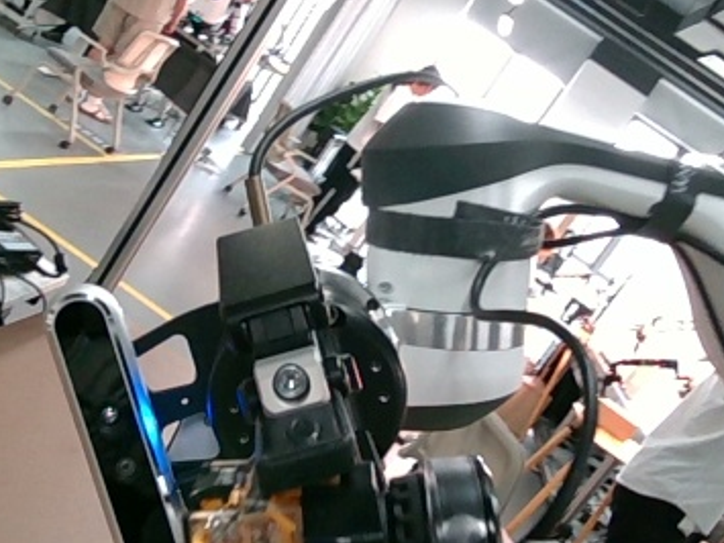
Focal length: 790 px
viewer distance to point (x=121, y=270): 138.3 cm
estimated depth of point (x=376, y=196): 43.8 cm
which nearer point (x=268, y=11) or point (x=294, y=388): Point (x=294, y=388)
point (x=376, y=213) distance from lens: 44.0 cm
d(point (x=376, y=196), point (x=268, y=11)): 91.4 cm
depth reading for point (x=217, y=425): 30.1 cm
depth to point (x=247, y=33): 126.9 cm
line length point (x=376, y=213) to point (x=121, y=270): 103.8 cm
